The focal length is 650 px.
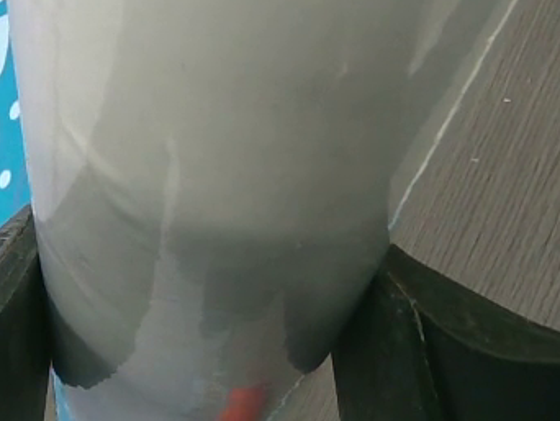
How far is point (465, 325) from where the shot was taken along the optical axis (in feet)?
0.278

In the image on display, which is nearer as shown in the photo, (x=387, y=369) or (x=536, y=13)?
(x=387, y=369)

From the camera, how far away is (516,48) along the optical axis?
33.6cm

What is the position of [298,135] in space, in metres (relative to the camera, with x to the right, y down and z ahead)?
(0.002, -0.008, 0.068)

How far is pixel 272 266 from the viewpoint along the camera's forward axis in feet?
0.274

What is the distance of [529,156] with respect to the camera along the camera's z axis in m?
0.322

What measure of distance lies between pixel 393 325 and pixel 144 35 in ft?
0.189

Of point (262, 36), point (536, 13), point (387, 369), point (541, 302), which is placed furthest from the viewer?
point (536, 13)

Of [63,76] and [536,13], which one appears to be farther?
[536,13]

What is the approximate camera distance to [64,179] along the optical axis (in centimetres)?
7.9

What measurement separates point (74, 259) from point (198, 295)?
19 millimetres

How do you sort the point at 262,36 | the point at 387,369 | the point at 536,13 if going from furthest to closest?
the point at 536,13 → the point at 387,369 → the point at 262,36

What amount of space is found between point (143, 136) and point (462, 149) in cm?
29.3

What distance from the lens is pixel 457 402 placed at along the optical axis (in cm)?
7.6

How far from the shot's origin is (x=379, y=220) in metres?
0.088

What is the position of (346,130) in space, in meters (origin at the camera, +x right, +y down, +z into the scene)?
(0.007, -0.009, 0.070)

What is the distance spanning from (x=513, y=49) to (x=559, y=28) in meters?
0.023

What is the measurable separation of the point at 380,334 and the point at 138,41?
0.207 feet

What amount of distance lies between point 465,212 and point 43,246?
0.266m

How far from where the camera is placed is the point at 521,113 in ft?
1.078

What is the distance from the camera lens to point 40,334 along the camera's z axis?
121 mm

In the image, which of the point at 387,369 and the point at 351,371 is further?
the point at 351,371

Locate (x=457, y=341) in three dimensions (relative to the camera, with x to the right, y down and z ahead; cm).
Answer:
(2.0, 1.5, 7.7)
